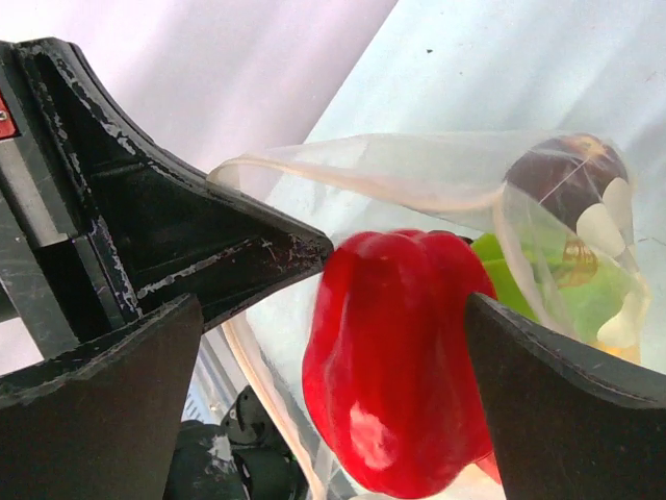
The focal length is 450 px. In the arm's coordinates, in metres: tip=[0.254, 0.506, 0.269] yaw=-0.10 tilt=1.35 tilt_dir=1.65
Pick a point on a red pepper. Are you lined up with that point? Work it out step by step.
Red pepper: at (393, 354)
Where the gripper would land if lowered straight down: (341, 306)
Offset right in the picture ≈ 0.017 m
Offset up in the picture ≈ -0.017 m
Picture right, in the arm's axes = (cos(yaw), sin(yaw)) = (cos(-0.10), sin(-0.10)) = (0.995, -0.100)
Picture up, in the arm's axes = (-sin(yaw), cos(yaw)) = (0.100, 0.995)
Move = offset right * picture right + offset up * picture up = 0.017 * (0.995, -0.100) + (-0.017) * (0.100, 0.995) = (0.015, -0.019) m
Target = tip + move = (0.254, 0.506) + (0.015, -0.019) = (0.269, 0.487) m
Length of the move = sqrt(0.015^2 + (-0.019)^2) = 0.024 m
Lined up (within 0.02 m)? 0.024 >= 0.02, so no
